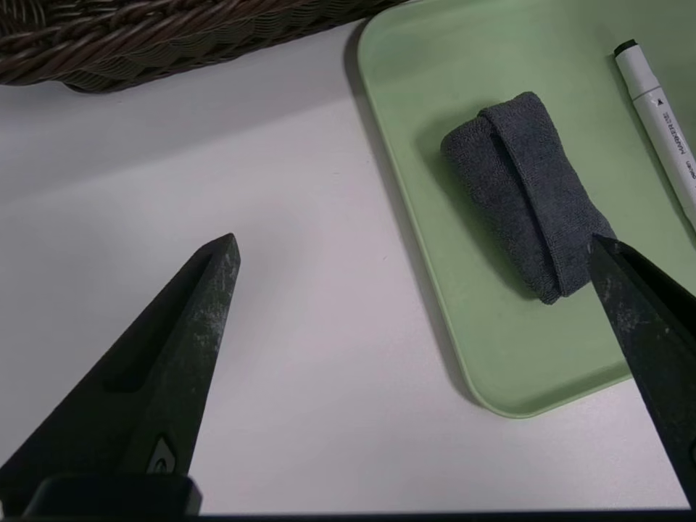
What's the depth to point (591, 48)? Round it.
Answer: 31 cm.
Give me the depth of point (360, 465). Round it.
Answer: 28 cm.
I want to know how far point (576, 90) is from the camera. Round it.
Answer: 31 cm.
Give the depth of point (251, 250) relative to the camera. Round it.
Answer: 29 cm.
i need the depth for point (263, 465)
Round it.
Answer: 28 cm.
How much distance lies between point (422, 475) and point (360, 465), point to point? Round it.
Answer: 4 cm.
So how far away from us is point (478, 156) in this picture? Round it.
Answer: 26 cm.
